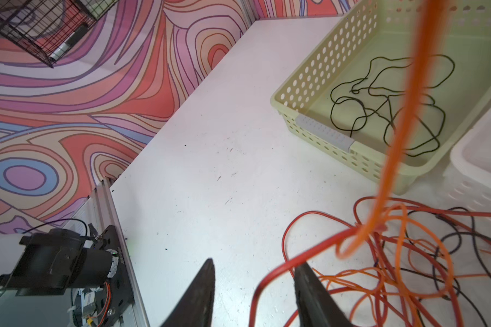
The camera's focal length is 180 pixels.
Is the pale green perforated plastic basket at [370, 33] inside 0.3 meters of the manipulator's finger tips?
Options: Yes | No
No
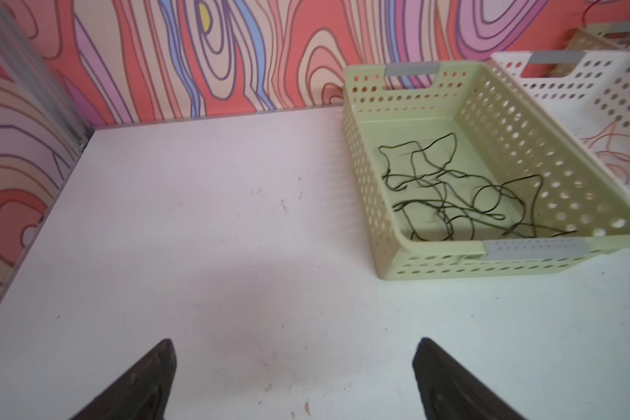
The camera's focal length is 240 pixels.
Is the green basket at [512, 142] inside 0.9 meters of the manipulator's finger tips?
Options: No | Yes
Yes
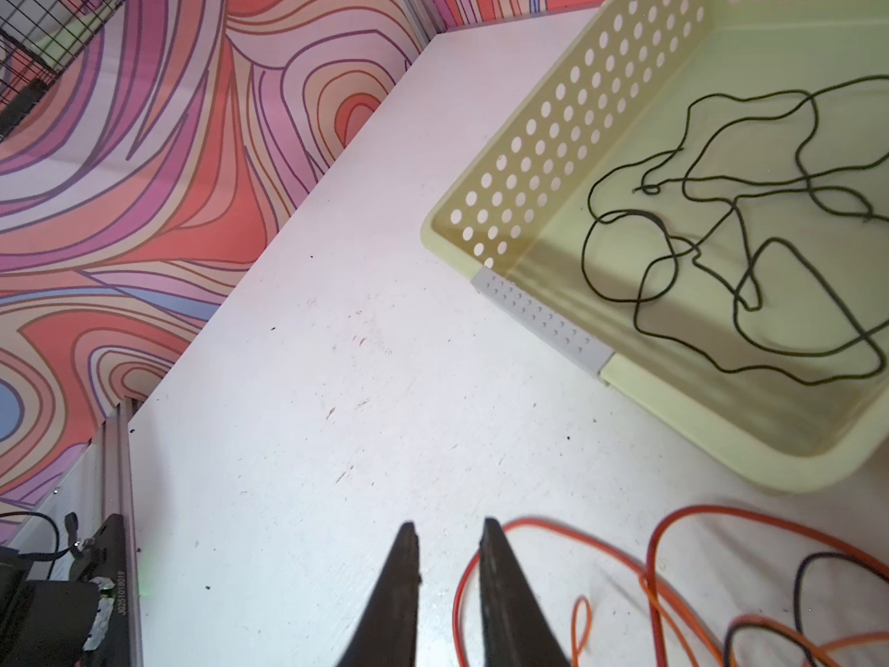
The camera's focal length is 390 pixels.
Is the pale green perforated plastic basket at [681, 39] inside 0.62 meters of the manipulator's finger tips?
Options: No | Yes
Yes
